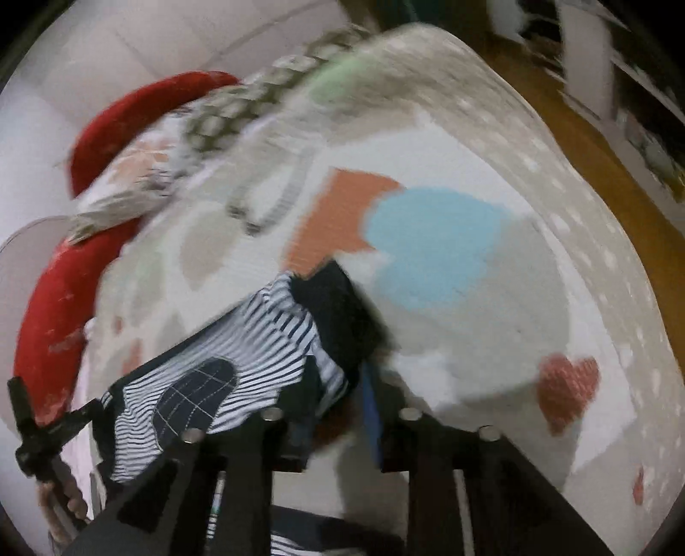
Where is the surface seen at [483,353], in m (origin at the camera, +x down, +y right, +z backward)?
(0.032, 0.078, -0.122)

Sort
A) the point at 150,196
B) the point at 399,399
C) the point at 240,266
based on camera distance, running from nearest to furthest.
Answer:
1. the point at 399,399
2. the point at 240,266
3. the point at 150,196

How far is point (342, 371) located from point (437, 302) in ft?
0.219

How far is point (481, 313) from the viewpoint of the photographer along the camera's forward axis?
129mm

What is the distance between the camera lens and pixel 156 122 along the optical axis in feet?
1.562

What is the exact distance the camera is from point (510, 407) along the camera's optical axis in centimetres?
10.5

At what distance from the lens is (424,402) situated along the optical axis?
0.420ft

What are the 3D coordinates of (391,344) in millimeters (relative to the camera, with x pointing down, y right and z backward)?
(29, 31, -148)

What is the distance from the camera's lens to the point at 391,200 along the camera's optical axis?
0.178 meters

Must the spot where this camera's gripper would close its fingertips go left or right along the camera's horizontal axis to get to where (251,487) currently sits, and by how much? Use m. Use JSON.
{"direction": "left", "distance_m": 0.022}

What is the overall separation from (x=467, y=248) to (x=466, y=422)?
0.327 ft

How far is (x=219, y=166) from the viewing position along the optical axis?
399mm

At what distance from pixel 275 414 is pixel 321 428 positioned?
81 mm

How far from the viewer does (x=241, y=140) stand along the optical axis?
0.400 meters

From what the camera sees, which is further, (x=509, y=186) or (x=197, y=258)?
(x=197, y=258)

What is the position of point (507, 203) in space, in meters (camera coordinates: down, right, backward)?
(-0.059, 0.112, -0.139)

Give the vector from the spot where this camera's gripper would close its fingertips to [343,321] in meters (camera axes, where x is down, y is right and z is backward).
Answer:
(-0.022, 0.002, -0.008)

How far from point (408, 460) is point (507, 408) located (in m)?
0.079

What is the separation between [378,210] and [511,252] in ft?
0.317

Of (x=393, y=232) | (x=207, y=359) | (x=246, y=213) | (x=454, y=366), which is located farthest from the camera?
(x=246, y=213)

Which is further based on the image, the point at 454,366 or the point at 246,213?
the point at 246,213

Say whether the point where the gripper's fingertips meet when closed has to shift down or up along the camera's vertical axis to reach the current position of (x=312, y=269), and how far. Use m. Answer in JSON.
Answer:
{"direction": "up", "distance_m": 0.055}

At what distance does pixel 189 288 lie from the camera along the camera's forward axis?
274 mm

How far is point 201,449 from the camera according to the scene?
0.061 metres

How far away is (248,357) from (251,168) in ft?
0.879

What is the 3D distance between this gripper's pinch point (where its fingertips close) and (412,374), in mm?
42

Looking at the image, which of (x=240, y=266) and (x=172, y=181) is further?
(x=172, y=181)
